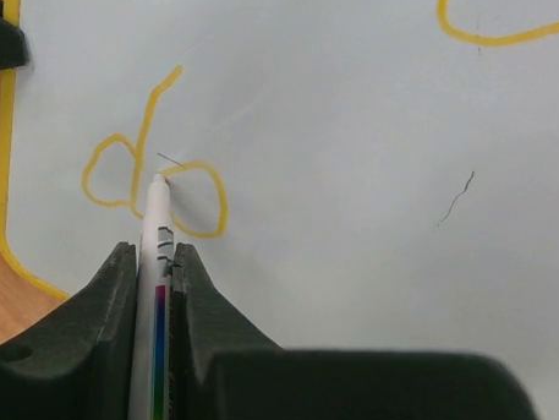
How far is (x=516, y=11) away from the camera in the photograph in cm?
13.7

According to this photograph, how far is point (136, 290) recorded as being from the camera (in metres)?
0.12

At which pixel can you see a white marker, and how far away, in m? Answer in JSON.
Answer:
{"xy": [157, 210], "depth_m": 0.165}

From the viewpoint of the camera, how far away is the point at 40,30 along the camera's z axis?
164 millimetres

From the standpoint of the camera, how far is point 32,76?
0.578ft

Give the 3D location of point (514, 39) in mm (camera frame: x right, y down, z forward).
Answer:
(57, -42, 141)

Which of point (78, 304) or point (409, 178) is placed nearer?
point (78, 304)

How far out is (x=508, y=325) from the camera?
190mm

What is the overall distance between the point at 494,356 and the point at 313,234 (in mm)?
75

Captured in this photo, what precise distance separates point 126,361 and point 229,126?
9.0cm

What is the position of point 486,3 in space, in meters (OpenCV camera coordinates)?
(0.049, -0.050, 0.137)

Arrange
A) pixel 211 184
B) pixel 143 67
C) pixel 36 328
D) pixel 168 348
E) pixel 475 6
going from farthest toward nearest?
1. pixel 211 184
2. pixel 143 67
3. pixel 475 6
4. pixel 168 348
5. pixel 36 328

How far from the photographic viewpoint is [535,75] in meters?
0.14

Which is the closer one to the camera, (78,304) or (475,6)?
(78,304)

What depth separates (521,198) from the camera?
0.16m

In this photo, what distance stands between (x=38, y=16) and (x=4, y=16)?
0.045 feet

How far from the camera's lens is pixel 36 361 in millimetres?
65

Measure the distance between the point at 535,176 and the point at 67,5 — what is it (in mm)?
148
